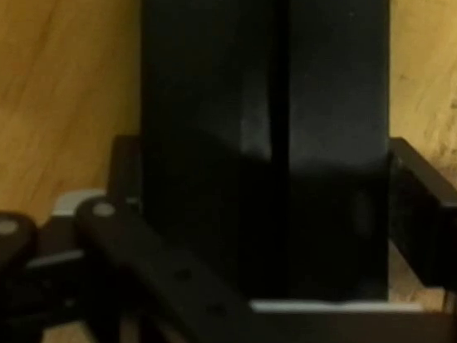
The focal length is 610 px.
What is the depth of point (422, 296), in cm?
17.1
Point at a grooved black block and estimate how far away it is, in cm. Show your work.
Location: (337, 31)
Opposite edges: (142, 41), (387, 41)
Size in pixels = 387 - 142 = 245 px
Actual size: about 5.9 cm
Distance = focal length * actual size / size in pixels = 610 * 5.9 / 245 = 14.7 cm
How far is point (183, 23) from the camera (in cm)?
14.4
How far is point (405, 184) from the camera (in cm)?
14.5
